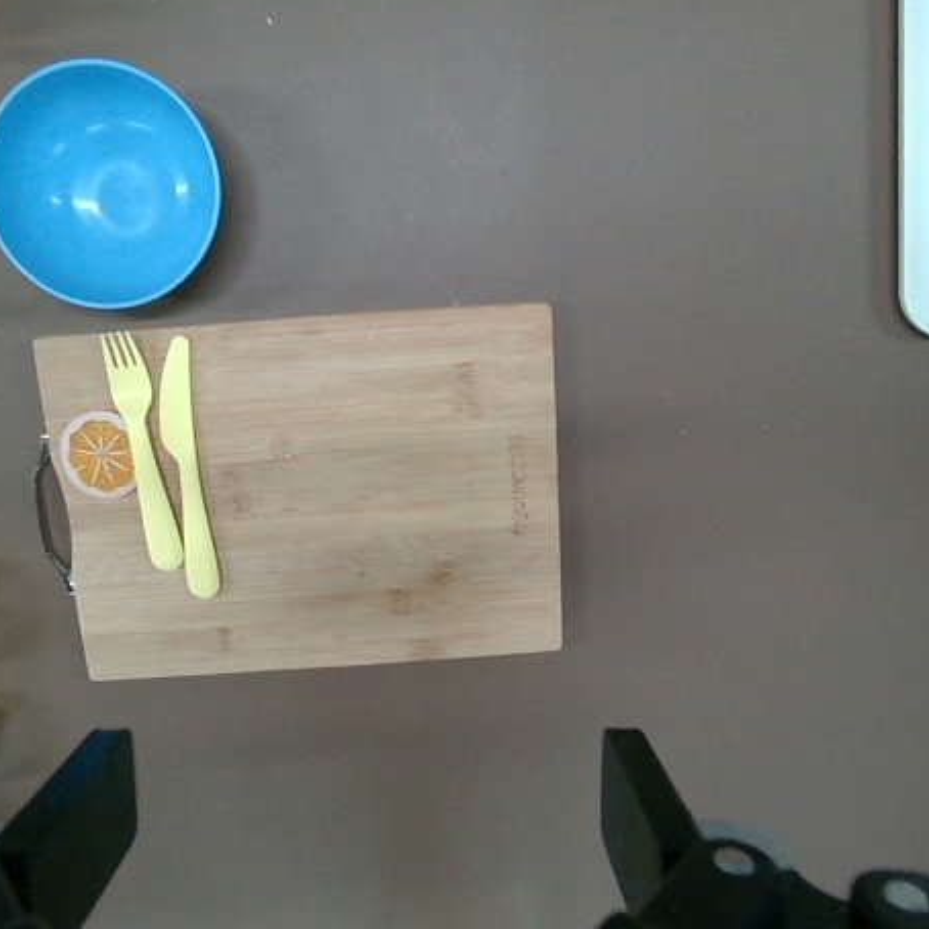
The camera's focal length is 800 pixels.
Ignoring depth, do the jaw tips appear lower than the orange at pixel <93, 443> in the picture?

Yes.

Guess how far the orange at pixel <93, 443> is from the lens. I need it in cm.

That's 50.7 cm.

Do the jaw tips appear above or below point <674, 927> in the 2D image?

In the 2D image, the jaw tips are above point <674, 927>.

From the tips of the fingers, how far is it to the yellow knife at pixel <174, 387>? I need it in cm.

It's 38.0 cm.

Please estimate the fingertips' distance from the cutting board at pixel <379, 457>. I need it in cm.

Around 35.5 cm, I'd say.

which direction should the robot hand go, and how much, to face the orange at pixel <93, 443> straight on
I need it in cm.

It needs 20.0 cm to the left and 3.4 cm up.

